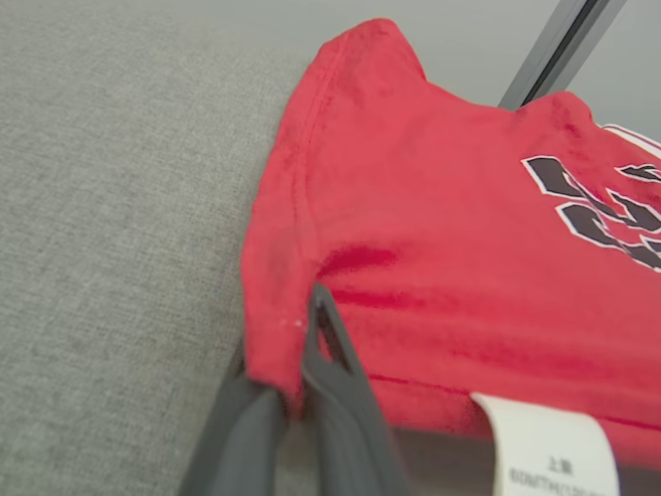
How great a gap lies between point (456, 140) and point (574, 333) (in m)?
0.144

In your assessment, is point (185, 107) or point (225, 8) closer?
point (185, 107)

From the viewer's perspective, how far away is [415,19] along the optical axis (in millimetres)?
622

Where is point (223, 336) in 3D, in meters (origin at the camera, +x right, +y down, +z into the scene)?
(-0.032, 0.026, 0.145)

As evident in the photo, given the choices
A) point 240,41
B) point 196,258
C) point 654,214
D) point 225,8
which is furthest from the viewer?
point 225,8

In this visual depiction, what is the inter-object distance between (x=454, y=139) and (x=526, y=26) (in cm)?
44.4

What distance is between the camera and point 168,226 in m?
0.170

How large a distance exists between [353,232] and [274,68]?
0.184 m

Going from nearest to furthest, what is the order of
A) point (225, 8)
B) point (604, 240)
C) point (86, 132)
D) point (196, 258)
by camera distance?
point (196, 258) → point (86, 132) → point (604, 240) → point (225, 8)

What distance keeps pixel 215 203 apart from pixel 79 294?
6.3 centimetres

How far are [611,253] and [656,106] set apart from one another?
57.9cm

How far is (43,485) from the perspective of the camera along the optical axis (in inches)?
4.07

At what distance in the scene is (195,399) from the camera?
0.420 feet

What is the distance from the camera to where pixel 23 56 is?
230 mm

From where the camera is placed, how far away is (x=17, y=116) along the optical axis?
192mm

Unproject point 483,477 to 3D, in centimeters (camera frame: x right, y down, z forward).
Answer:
(4.2, 6.4, 13.7)

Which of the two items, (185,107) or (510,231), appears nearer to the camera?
(510,231)

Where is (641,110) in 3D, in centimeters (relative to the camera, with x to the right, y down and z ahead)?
(41.6, -18.5, 67.9)

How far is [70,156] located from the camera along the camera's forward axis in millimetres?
182

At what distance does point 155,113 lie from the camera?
223 millimetres

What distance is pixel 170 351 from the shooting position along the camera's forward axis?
0.135 meters

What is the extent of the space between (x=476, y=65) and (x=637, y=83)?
8.32 inches
